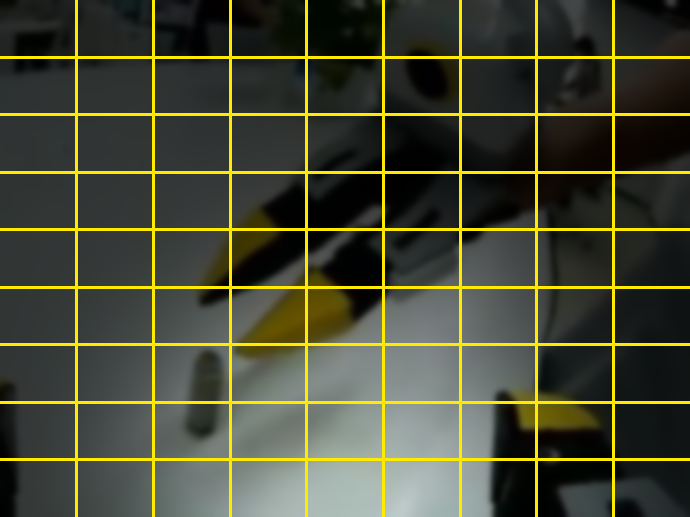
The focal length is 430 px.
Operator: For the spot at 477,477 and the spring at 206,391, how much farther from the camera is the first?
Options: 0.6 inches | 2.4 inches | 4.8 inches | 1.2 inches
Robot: 1.2 inches
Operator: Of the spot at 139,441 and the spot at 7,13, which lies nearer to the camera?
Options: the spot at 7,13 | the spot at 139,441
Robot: the spot at 139,441
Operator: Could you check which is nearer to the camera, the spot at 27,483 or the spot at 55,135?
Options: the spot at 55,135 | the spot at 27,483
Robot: the spot at 27,483
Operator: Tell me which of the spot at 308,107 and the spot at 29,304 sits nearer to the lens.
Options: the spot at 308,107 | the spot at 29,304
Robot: the spot at 29,304
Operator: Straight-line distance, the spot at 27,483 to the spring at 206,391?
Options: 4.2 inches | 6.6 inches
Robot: 4.2 inches
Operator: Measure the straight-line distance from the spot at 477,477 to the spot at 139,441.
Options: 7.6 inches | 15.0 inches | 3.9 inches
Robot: 7.6 inches
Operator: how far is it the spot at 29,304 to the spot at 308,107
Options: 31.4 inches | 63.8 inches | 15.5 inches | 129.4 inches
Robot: 31.4 inches
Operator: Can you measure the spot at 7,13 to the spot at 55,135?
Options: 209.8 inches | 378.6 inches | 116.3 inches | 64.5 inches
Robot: 116.3 inches
